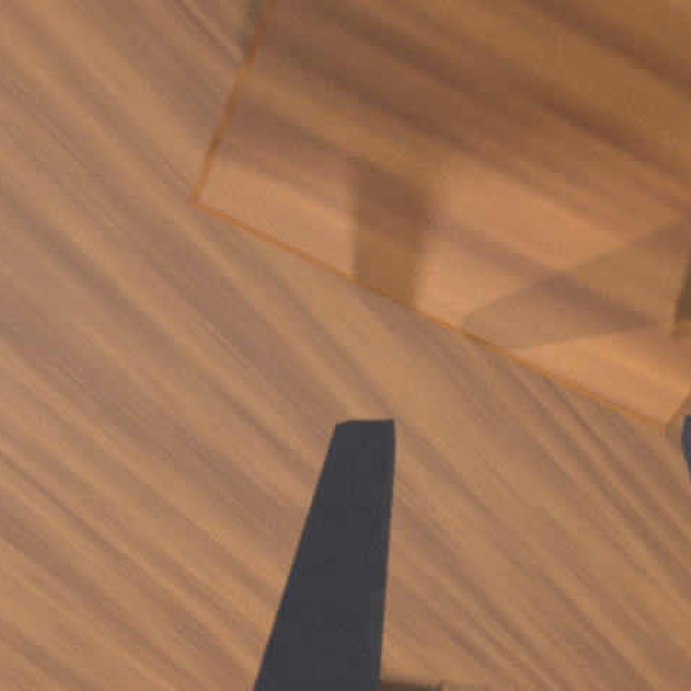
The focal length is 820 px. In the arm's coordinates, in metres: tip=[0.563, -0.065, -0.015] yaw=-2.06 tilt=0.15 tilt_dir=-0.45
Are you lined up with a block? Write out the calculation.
Block: at (557, 166)
Where the gripper would land: (514, 289)
Error right in the image: about 0.003 m
Error up in the image: about 0.031 m
Image right, in the arm's axes = (cos(yaw), sin(yaw)) = (cos(-2.06), sin(-2.06)) = (-0.470, -0.883)
Image up, in the arm's axes = (-sin(yaw), cos(yaw)) = (0.883, -0.470)
Move = error right * image right + error up * image up = 0.003 * (-0.470, -0.883) + 0.031 * (0.883, -0.470) = (0.026, -0.017) m
New position = tip + move = (0.563, -0.065) + (0.026, -0.017) = (0.589, -0.082) m
Distance to move = sqrt(0.026^2 + (-0.017)^2) = 0.031 m
Lined up (within 0.02 m)? 0.031 >= 0.02, so no
